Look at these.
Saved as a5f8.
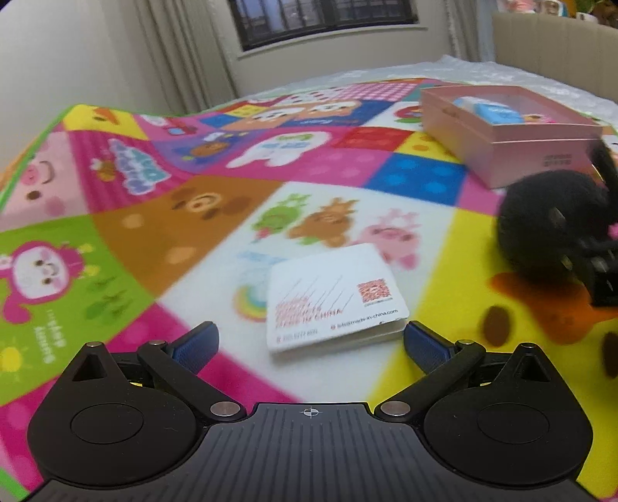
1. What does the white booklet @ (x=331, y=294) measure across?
0.079 m
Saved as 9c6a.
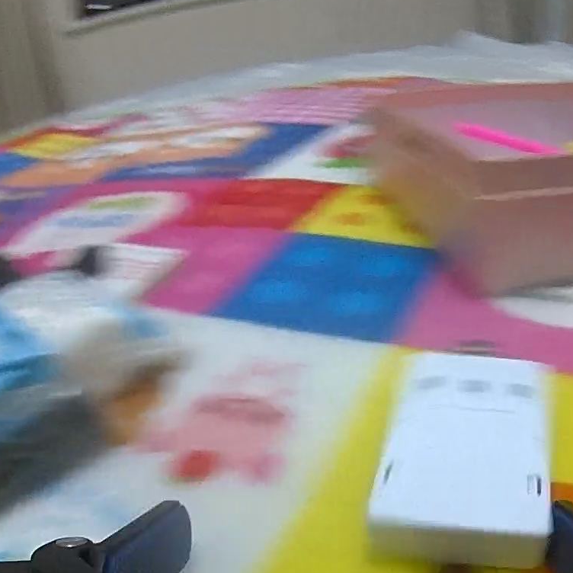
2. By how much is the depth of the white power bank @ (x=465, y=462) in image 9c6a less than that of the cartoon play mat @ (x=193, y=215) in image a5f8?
0.183 m
